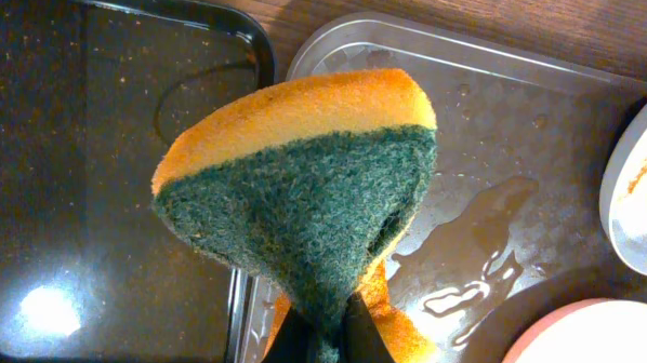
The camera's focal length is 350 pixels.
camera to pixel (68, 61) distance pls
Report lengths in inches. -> 7.5
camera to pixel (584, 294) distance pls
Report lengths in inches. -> 11.3
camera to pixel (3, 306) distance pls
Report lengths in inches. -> 8.9
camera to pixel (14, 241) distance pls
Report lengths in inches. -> 8.5
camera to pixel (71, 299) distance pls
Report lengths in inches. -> 9.1
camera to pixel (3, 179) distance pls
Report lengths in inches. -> 8.0
